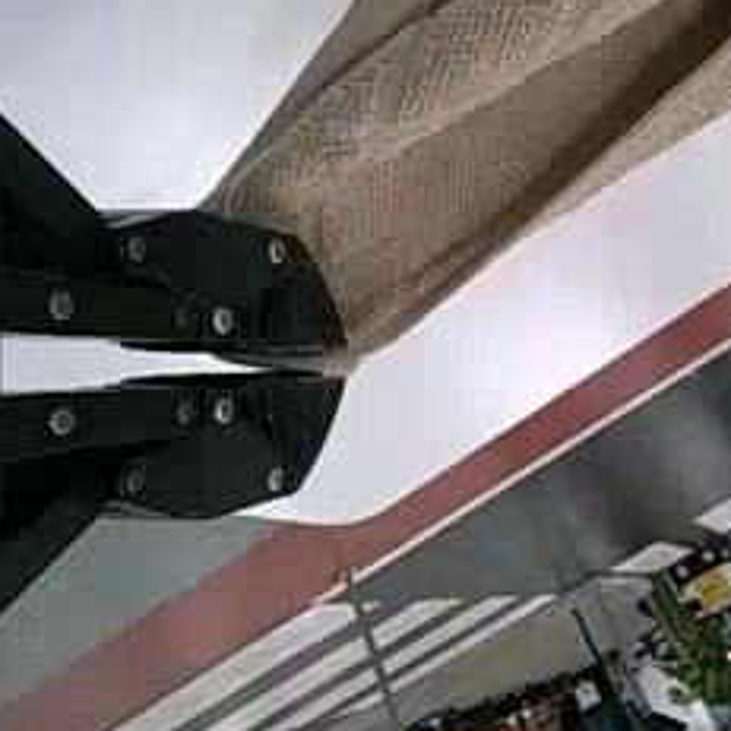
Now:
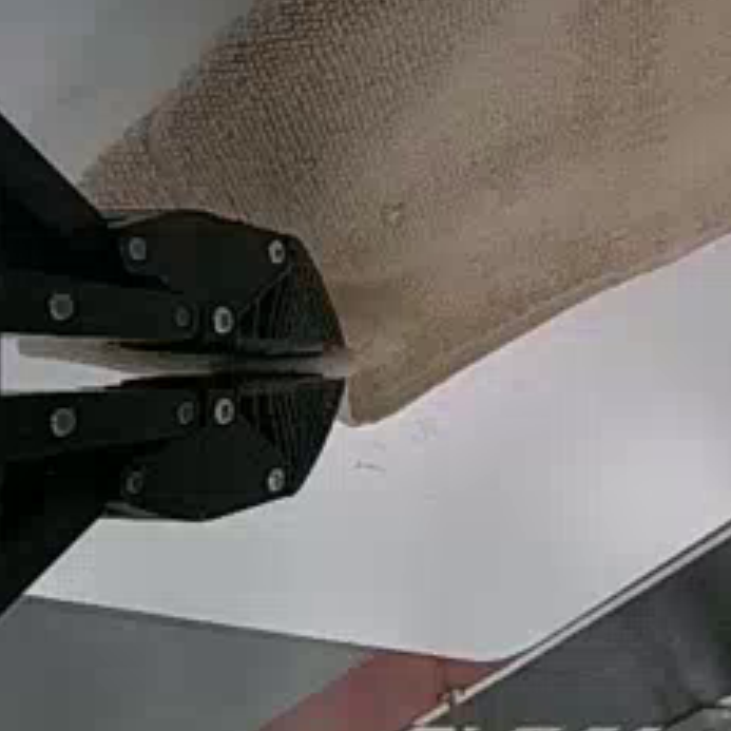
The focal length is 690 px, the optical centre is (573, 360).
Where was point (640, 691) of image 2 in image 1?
[536, 563]
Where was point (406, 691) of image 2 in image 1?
[303, 570]
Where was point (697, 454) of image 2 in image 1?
[546, 294]
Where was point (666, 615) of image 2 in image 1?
[560, 492]
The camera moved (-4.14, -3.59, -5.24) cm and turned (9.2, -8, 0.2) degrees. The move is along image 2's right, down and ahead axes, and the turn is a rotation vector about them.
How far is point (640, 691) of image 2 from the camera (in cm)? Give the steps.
Match in image 1: (536, 563)
Lens distortion: small
Corrected for the turn = (536, 563) rotated by (-9.2, 8, -0.2) degrees = (634, 691)
Disparity in x = 634 - 640 = -6 px, too small to triangulate
Depth by eye ≈ 463.0 cm
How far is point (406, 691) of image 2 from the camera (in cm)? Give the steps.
Match in image 1: (303, 570)
Lens distortion: small
Corrected for the turn = (303, 570) rotated by (-9.2, 8, -0.2) degrees = (397, 687)
Disparity in x = 397 - 406 = -9 px, too small to triangulate
Depth by eye ≈ 290.1 cm
